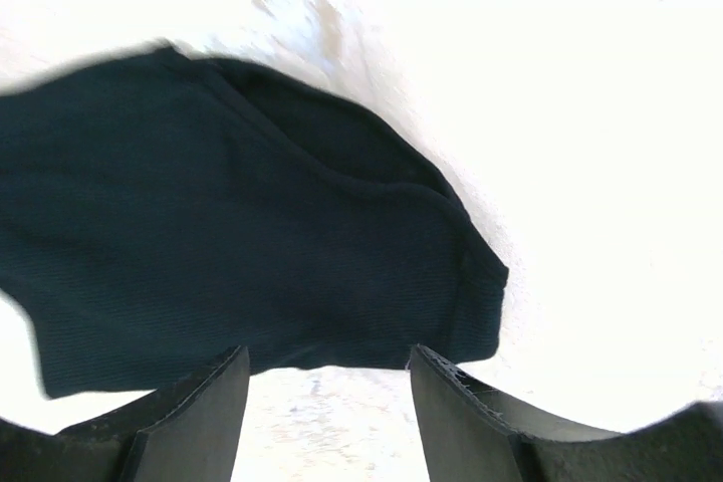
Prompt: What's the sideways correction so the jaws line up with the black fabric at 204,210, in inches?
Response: 2.0 to the left

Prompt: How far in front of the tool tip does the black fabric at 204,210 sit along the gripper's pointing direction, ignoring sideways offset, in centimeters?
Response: 6.3

